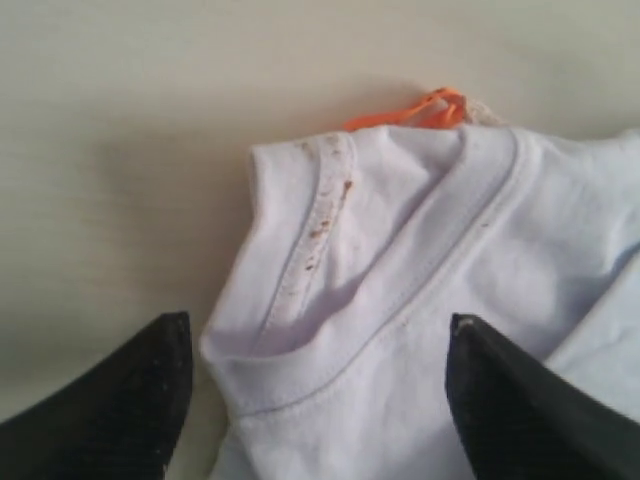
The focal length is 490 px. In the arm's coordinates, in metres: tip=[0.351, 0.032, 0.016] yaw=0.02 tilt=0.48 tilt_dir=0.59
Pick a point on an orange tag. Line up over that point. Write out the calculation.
Orange tag: at (447, 117)
Going straight down, the gripper lands at: (292, 322)
Error right in the image ≈ 0.054 m
Error up in the image ≈ 0.060 m
Image right, in the arm's axes = (cos(yaw), sin(yaw)) = (cos(0.02), sin(0.02)) = (1.000, 0.020)
Image up, in the arm's axes = (-sin(yaw), cos(yaw)) = (-0.020, 1.000)
Move = error right × image right + error up × image up = 0.054 × (1.000, 0.020) + 0.060 × (-0.020, 1.000) = (0.053, 0.061) m
Target = tip + move = (0.351, 0.032) + (0.053, 0.061) = (0.404, 0.093) m
Distance to move = √(0.053² + 0.061²) = 0.081 m
Lined up already (within 0.02 m)? 0.081 ≥ 0.02, so no
